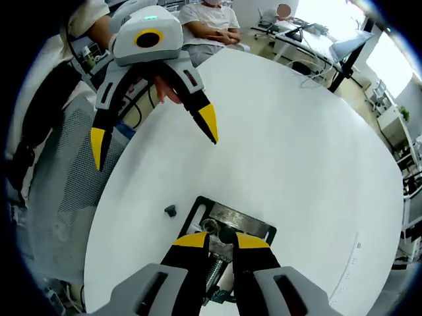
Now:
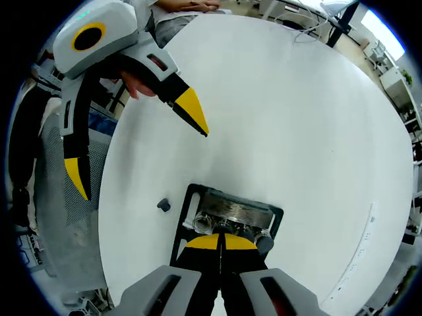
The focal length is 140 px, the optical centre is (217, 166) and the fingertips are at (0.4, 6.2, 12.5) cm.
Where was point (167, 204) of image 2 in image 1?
[174, 210]
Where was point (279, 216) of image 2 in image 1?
[272, 233]
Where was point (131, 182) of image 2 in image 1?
[141, 183]
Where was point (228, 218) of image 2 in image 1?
[232, 225]
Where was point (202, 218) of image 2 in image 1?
[210, 221]
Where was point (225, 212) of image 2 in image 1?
[230, 220]
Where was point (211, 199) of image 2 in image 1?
[219, 207]
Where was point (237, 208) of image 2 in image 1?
[240, 217]
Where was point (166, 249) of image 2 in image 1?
[163, 254]
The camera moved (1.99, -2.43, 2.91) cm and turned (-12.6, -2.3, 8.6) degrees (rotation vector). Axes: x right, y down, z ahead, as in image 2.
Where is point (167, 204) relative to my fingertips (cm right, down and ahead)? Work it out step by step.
In image 1: (174, 210)
Lens distortion: small
Corrected for the turn = (174, 210) rotated by (12.6, 2.3, -8.6) degrees = (186, 183)
Disparity in y = 183 - 204 = -21 px
Pixels from centre = 183 - 166 = 17 px
Depth = (focal length × move down - pixels from centre × move ahead) / disparity = (140 × (-2.43) - 17 × 2.91) / (-21) = (-340.2 - 49.47) / (-21) = -389.67 / (-21) = 18.6 cm
Right of the camera ≈ -7.1 cm
Down from the camera ≈ 5.3 cm
Offset = (right, down, depth) - fingertips = (-7.1, 5.3, 18.6) - (0.4, 6.2, 12.5) = (-7.5, -0.9, 6.1) cm
Is that point where the fingertips would close? no
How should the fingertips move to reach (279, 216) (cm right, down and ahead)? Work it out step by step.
In image 1: (272, 233)
Lens distortion: too large to triangulate
Depth ≈ 17.4 cm
Right of the camera ≈ 8.6 cm
Down from the camera ≈ 7.0 cm
Offset = (right, down, depth) - fingertips = (8.6, 7.0, 17.4) - (0.4, 6.2, 12.5) = (8.2, 0.8, 4.9) cm
Is that point where the fingertips would close? no
